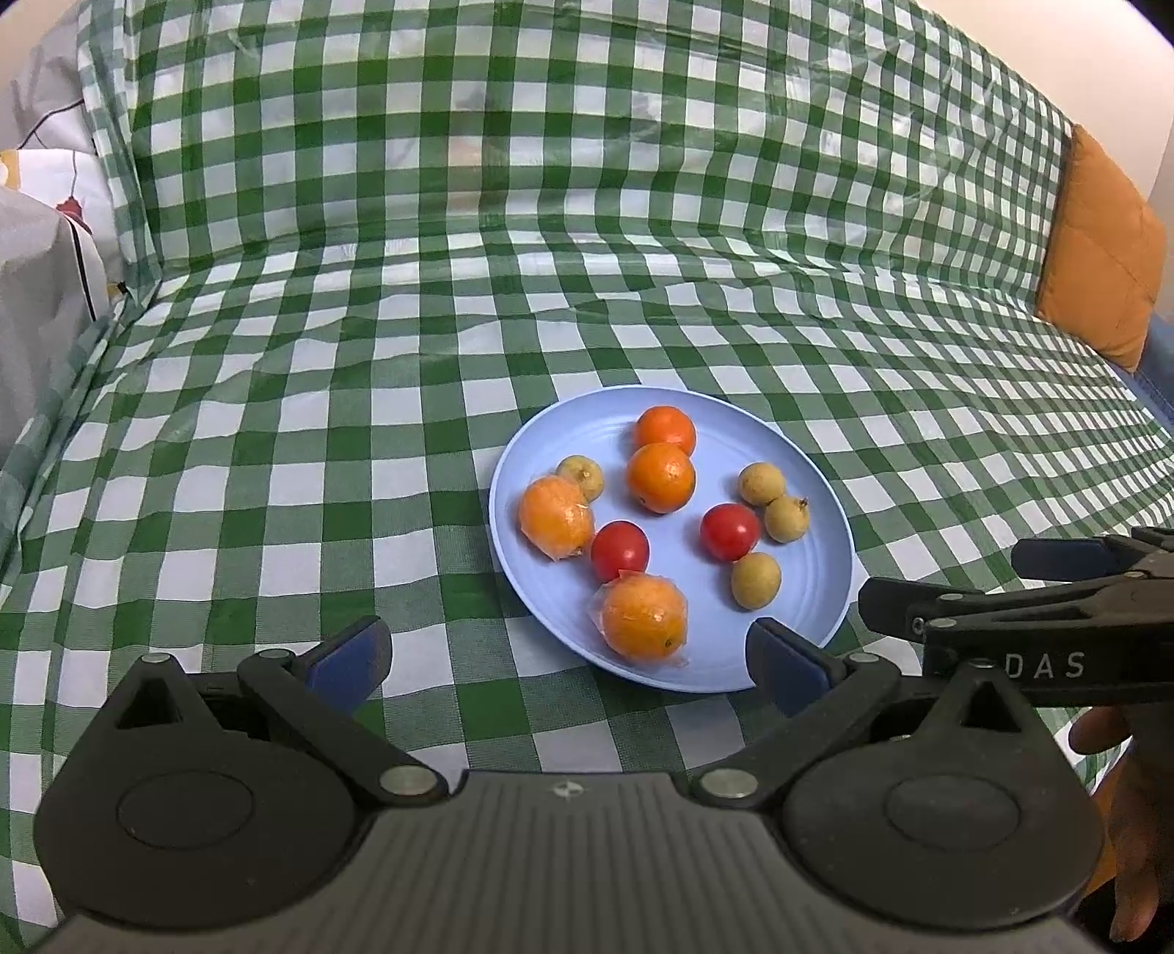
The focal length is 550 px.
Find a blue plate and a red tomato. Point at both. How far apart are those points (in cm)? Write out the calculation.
Blue plate: pixel (593, 425), depth ≈ 33.0 cm
Red tomato: pixel (621, 544), depth ≈ 25.3 cm
Gap in the image plane ≈ 6.5 cm
Depth gap = 33.0 - 25.3 = 7.7 cm
Straight-line distance = √(gap in the image plane² + depth gap²) = √(6.5² + 7.7²) = 10.1 cm
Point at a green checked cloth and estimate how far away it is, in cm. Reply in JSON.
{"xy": [405, 227], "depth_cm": 47.9}
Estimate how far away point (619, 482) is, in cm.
31.3
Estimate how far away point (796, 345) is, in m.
0.44
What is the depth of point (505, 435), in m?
0.33
